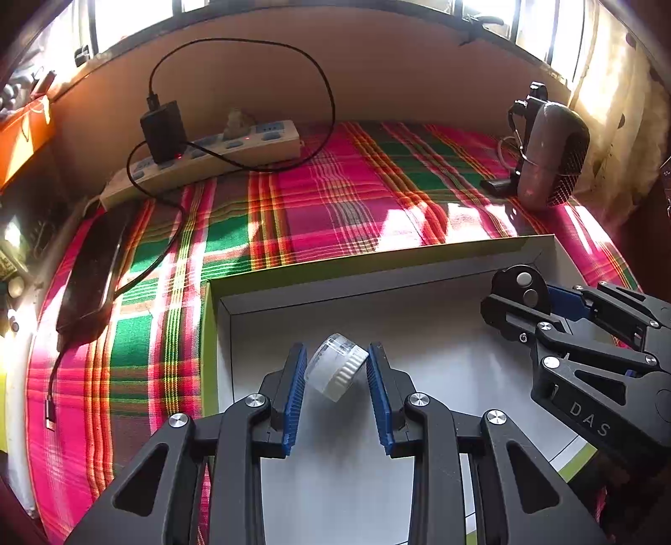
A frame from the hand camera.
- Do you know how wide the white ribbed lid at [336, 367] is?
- 0.018m or so.
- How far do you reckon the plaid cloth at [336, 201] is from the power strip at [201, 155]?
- They're about 0.159m apart.
